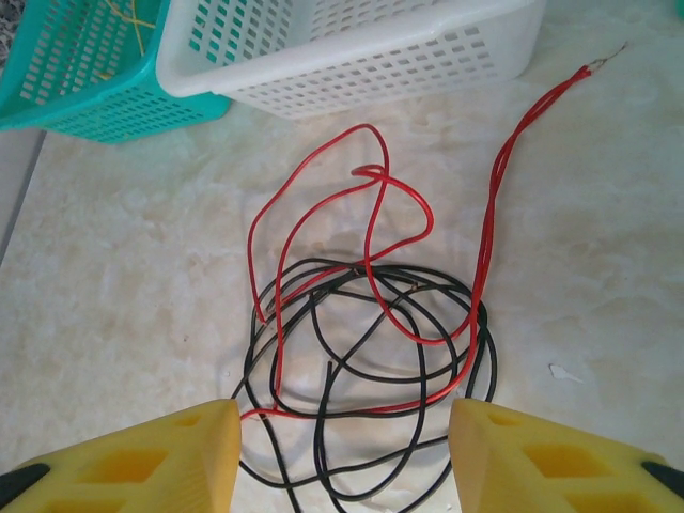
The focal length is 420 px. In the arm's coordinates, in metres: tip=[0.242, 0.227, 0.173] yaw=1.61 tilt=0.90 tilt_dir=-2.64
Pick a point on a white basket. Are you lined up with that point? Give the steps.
White basket: pixel (295, 59)
Going straight down, the gripper lands at: (491, 408)
Gap right in the image ≈ -0.058 m
Gap up in the image ≈ 0.175 m
Image right, in the arm's axes = (cos(yaw), sin(yaw)) = (cos(1.61), sin(1.61)) = (-0.039, 0.999)
Image up, in the arm's axes = (-sin(yaw), cos(yaw)) = (-0.999, -0.039)
Move = gap right · image right + gap up · image up = -0.058 · (-0.039, 0.999) + 0.175 · (-0.999, -0.039) = (-0.173, -0.065) m
New position = tip + move = (0.242, 0.227) + (-0.173, -0.065) = (0.069, 0.162) m
Length of the move = √((-0.173)² + (-0.065)²) = 0.185 m
Lined up (within 0.02 m)? 0.185 ≥ 0.02, so no
